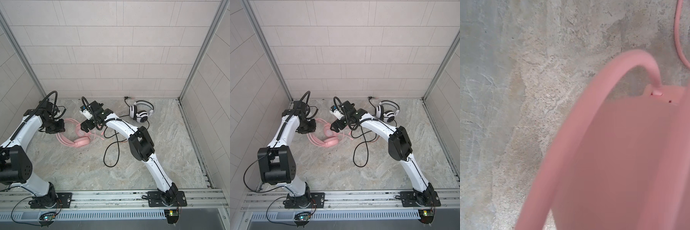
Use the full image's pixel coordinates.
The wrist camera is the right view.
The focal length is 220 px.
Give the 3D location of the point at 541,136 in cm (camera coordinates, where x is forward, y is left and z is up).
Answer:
(21.4, 3.1, -2.1)

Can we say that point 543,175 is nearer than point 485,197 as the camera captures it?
Yes

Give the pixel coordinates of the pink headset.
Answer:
(621, 195)

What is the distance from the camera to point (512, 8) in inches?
8.05

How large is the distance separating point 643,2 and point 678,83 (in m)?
0.081

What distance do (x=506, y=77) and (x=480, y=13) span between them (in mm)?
50

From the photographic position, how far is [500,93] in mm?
206

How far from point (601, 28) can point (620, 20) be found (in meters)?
0.020

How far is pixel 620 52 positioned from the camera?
22.3 cm

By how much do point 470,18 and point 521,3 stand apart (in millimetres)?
43

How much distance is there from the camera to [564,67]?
0.215 m

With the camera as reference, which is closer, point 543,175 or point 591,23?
point 543,175

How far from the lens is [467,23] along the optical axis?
0.199 metres

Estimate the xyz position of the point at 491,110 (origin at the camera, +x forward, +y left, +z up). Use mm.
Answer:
(205, 74, 2)

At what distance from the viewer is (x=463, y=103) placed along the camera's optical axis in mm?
200

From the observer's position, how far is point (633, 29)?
224mm

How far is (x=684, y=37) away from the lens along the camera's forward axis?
0.771ft
